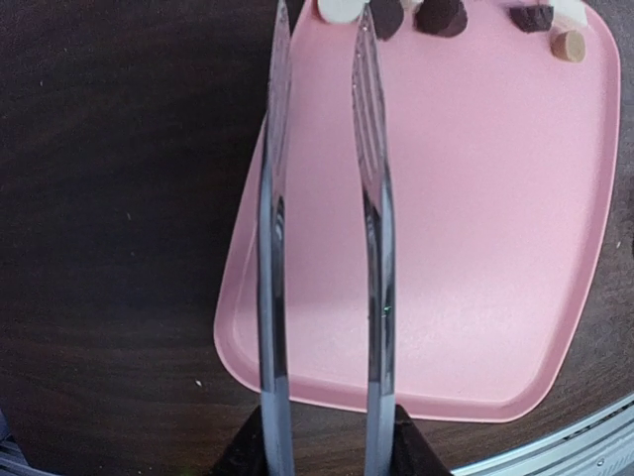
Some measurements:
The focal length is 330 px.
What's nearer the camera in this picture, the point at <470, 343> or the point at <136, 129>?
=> the point at <136, 129>
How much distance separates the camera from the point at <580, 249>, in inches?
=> Maybe 7.1 inches.
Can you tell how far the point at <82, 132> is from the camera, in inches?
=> Around 5.9 inches.
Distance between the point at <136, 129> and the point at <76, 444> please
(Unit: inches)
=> They're about 9.1 inches apart.
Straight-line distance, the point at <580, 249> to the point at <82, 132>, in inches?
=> Looks like 12.6 inches.
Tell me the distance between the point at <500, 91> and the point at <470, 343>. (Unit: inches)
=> ~6.0 inches
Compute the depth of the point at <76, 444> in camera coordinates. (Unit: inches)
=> The point at <76, 444> sits about 6.9 inches away.
